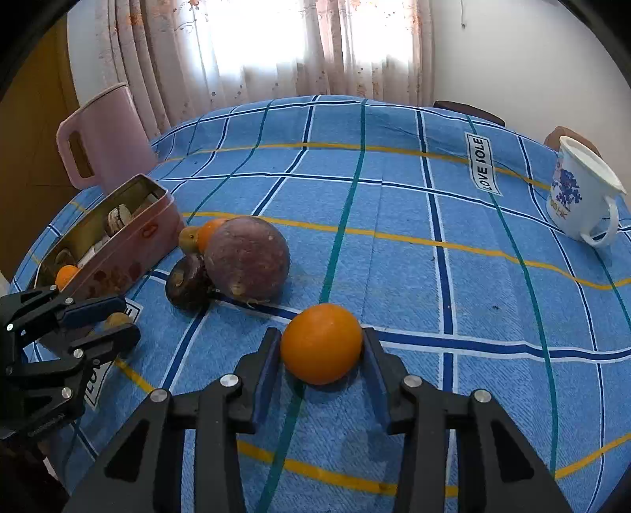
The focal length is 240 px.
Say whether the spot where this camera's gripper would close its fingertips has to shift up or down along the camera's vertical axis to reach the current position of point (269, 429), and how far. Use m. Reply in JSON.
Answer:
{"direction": "down", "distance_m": 0.040}

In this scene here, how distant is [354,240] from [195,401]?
14.4cm

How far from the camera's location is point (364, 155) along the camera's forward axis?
26.4 centimetres

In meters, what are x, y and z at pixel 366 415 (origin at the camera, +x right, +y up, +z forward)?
(0.023, -0.068, 0.099)

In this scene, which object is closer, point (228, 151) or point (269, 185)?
point (269, 185)

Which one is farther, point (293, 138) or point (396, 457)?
point (293, 138)

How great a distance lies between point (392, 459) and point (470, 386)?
53mm

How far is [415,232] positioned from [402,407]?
0.456 ft

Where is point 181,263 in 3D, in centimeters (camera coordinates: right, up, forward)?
(-9.3, 0.6, 14.5)

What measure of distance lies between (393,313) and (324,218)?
0.323 feet

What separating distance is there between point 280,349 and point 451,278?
0.114 metres

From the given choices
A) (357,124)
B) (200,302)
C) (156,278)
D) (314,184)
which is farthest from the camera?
(357,124)

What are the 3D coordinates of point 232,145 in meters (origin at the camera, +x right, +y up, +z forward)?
(-0.136, 0.200, 0.329)

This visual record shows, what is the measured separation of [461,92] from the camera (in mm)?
1459

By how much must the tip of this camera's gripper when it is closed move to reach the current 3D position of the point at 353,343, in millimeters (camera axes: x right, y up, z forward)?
(14, 6, -29)

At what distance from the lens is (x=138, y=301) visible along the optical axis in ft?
0.509

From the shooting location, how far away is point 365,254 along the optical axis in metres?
0.164

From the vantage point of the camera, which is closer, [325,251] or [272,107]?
[325,251]

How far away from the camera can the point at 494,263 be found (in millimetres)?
145

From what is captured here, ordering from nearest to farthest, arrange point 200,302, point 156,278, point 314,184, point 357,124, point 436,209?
point 200,302 < point 156,278 < point 436,209 < point 314,184 < point 357,124

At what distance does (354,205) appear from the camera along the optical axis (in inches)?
7.96

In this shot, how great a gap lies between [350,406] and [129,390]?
5.49 inches

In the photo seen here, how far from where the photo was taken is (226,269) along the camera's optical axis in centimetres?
11.9

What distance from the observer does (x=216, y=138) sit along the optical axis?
34.1 cm

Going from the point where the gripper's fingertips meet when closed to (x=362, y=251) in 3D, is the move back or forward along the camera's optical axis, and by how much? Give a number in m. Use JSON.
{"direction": "forward", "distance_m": 0.037}

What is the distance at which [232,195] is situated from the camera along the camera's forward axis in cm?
23.7

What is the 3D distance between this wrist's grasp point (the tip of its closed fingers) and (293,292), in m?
0.036
